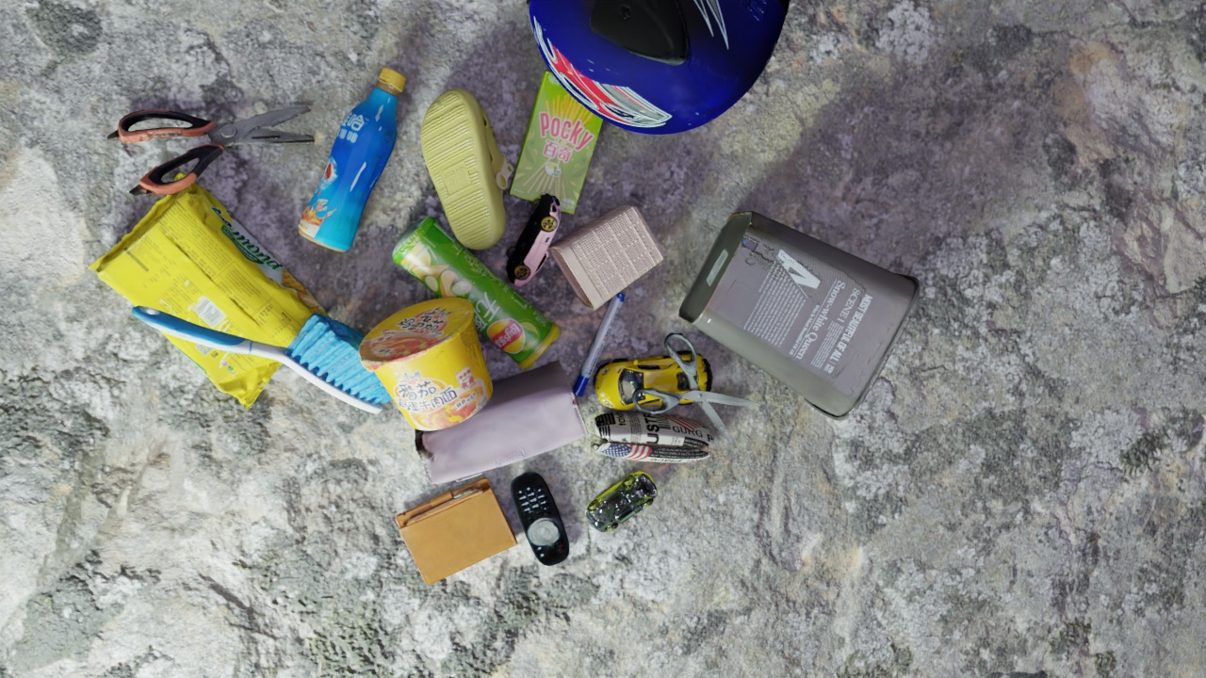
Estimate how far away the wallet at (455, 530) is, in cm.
113.0
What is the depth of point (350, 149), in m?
0.98
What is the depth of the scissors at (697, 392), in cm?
111.7
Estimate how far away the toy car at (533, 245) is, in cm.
105.9
